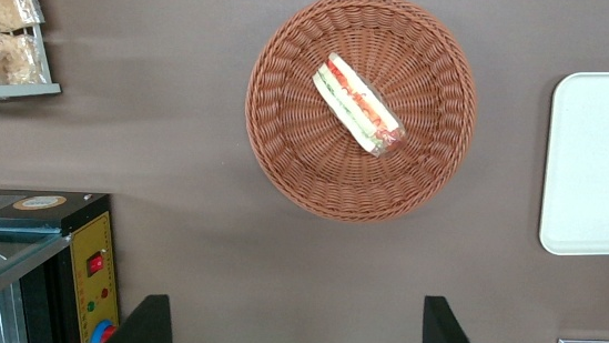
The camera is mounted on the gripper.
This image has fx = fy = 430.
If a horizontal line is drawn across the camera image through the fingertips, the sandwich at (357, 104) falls above it.
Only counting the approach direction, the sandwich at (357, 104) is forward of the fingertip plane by 0.36m.
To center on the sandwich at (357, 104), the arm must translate right.
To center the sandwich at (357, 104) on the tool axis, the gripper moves 0.04m right and 0.06m up.
